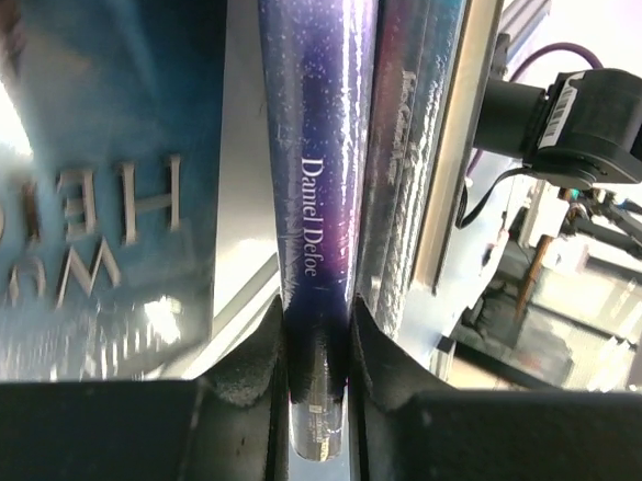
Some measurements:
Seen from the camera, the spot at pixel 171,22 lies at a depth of 4.6 inches.
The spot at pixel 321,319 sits 4.4 inches from the camera.
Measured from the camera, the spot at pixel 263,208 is 8.4 inches away.
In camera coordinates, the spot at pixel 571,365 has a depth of 144.5 inches.
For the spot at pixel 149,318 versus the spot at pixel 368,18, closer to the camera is the spot at pixel 368,18.
